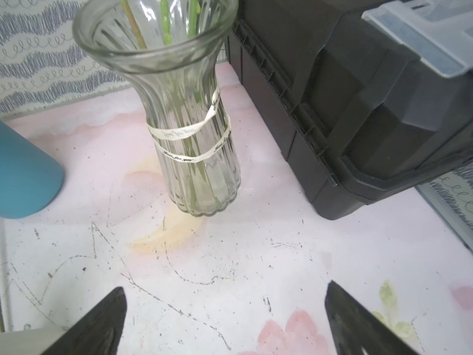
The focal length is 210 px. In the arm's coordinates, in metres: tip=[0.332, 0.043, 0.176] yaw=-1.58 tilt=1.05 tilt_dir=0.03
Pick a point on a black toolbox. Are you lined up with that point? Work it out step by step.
Black toolbox: pixel (373, 125)
Where the gripper would land, going straight down: (234, 312)
Gap right in the image ~ 0.108 m
Gap up in the image ~ 0.103 m
Image right, in the arm's axes = (cos(yaw), sin(yaw)) = (cos(-1.58), sin(-1.58)) = (-0.009, -1.000)
Image up, in the arm's axes = (-sin(yaw), cos(yaw)) = (1.000, -0.009)
Move = gap right * image right + gap up * image up = 0.108 * (-0.009, -1.000) + 0.103 * (1.000, -0.009) = (0.102, -0.109) m
New position = tip + move = (0.332, 0.043) + (0.102, -0.109) = (0.434, -0.066) m
Length of the move = sqrt(0.102**2 + (-0.109)**2) = 0.149 m
Lined up (within 0.02 m)? 0.149 >= 0.02, so no
